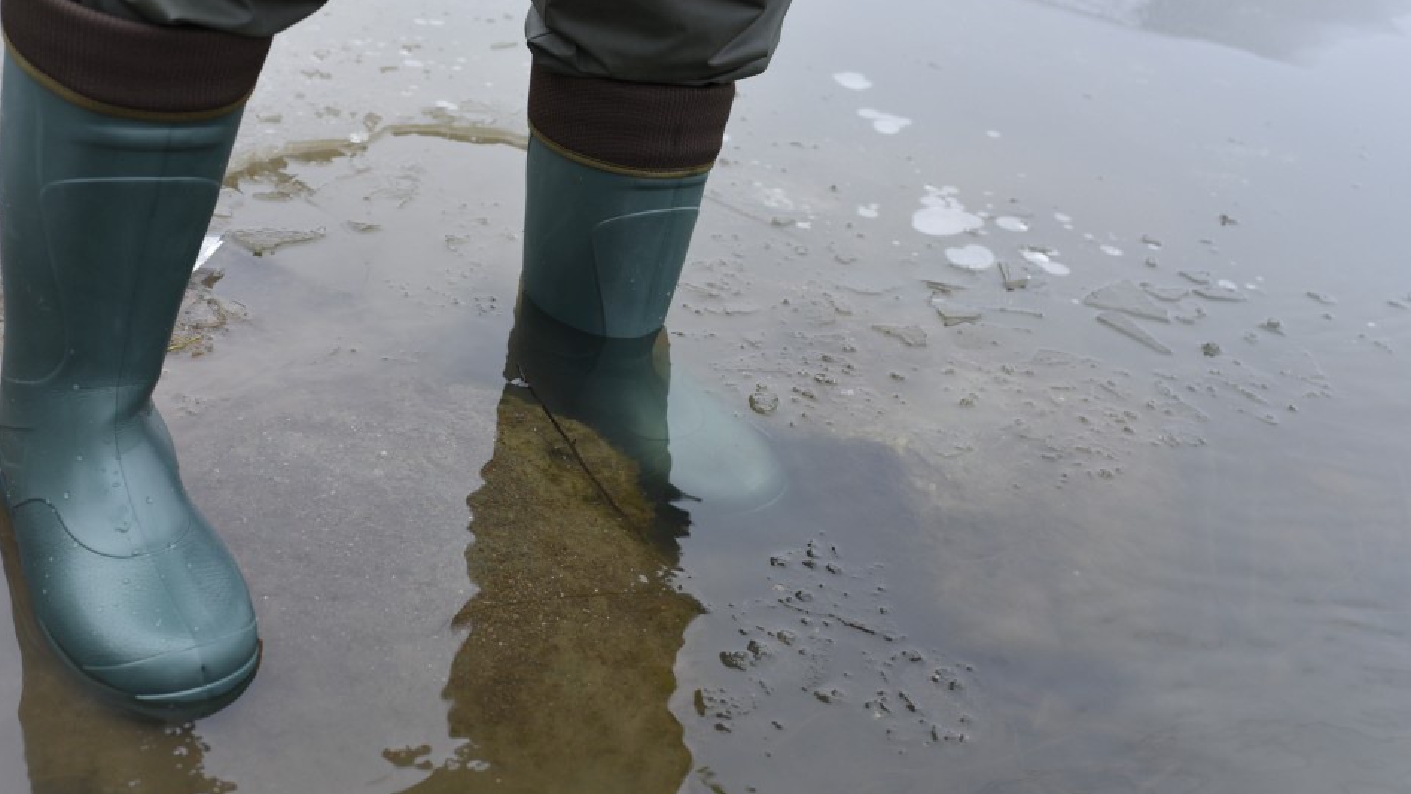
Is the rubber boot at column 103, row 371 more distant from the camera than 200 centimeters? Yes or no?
no
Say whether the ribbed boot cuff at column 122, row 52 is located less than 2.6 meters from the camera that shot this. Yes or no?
yes
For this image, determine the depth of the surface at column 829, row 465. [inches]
58.3 inches
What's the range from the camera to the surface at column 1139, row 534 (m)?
1.461 meters
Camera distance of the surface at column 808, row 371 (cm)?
159.2 centimeters
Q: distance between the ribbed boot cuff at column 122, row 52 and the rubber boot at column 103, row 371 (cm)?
20.3 centimeters
